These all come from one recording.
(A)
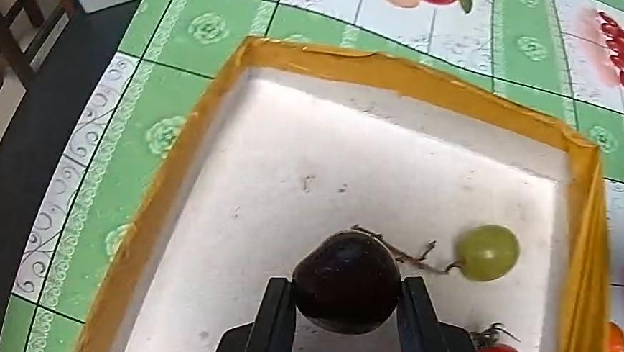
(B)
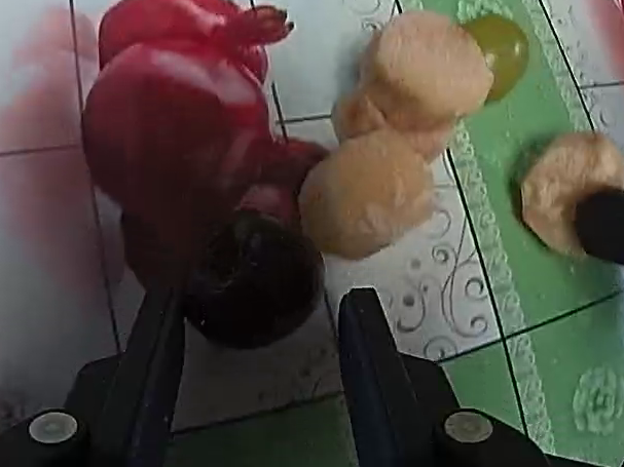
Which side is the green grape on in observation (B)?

right

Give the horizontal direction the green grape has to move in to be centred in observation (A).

left

